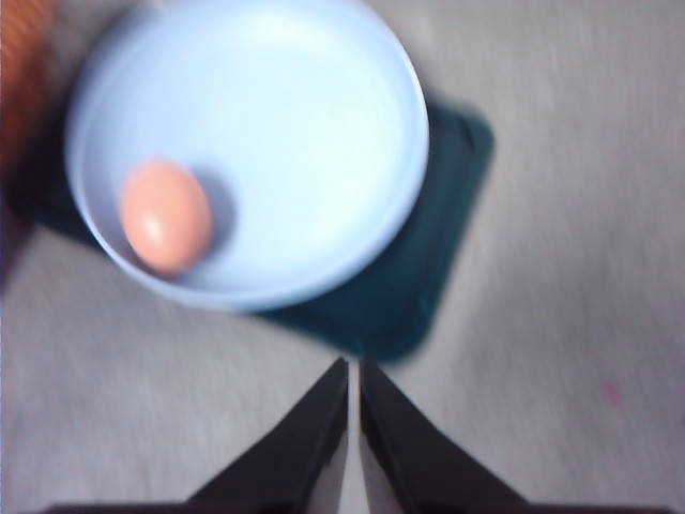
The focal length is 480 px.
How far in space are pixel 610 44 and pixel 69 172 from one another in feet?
1.18

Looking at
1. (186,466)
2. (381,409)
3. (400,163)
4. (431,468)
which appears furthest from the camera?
(400,163)

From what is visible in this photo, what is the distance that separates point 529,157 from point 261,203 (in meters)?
0.16

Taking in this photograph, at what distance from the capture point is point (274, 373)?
0.26 metres

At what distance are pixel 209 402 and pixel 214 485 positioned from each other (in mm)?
195

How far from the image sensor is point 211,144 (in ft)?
0.98

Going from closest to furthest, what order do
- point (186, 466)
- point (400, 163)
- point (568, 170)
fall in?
point (186, 466)
point (400, 163)
point (568, 170)

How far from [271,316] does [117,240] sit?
0.307ft

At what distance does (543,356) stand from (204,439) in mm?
178

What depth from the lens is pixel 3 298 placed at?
276 mm

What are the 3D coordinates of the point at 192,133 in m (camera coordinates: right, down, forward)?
(-0.099, -0.076, 0.302)

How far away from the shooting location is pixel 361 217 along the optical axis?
0.902ft

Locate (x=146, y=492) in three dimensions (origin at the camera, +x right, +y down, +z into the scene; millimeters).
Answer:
(-100, 115, 237)

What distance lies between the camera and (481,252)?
275 mm

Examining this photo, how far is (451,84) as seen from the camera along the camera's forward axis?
318 mm

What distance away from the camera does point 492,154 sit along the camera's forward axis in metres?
0.30

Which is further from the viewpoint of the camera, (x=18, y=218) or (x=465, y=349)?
(x=18, y=218)

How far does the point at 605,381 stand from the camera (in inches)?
9.71

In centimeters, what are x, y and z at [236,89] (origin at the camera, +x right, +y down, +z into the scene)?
(-7.4, -10.6, 30.9)

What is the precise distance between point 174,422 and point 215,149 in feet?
0.52

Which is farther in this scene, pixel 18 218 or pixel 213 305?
pixel 18 218

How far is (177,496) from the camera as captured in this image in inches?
9.29

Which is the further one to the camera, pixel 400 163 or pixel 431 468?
pixel 400 163
